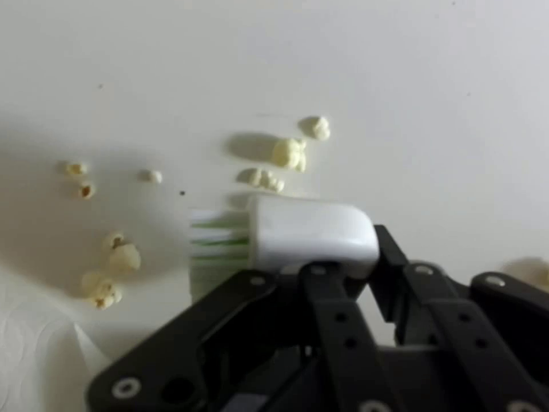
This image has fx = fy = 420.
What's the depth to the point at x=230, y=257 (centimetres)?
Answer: Its depth is about 14.6 cm.
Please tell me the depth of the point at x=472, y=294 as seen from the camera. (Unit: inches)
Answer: Approximately 4.7 in.
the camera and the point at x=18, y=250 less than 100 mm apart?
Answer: nope
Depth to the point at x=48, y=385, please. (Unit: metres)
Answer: Looks like 0.260 m.
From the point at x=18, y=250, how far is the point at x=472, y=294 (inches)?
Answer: Straight line: 8.9 in.
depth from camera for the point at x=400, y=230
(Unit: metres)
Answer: 0.219 m.
